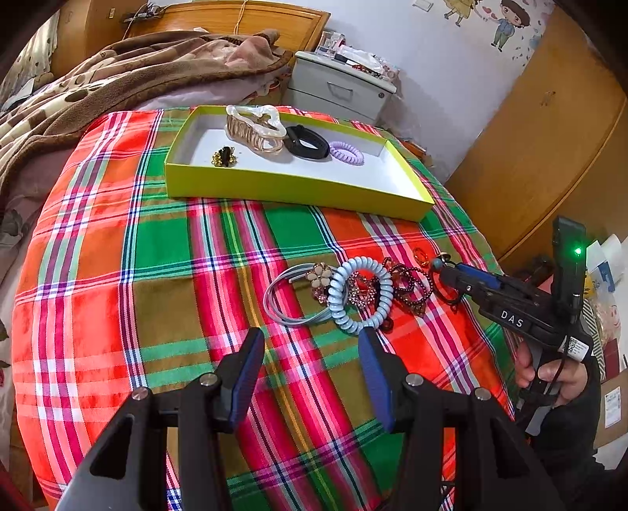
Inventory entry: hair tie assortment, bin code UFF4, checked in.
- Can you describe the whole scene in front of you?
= A surface covered with a bright plaid cloth holds a shallow yellow-green box with a few hair ties in it, and a small pile of hair ties and beaded accessories lies on the cloth nearby. My two dark gripper fingers are at the bottom, and on the right a person's hand holds a black gripper device reaching toward the pile. Behind are a bed with a patterned blanket, a grey nightstand and a wooden wardrobe.
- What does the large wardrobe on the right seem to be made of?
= It seems to be made of wood, or something with a wood finish.
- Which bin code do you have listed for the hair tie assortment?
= Bin code UFF4
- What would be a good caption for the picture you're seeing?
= Hair accessories being sorted on a plaid cloth in a bedroom with hand-held and robotic grippers.
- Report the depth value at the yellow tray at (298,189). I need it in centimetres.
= 19.9
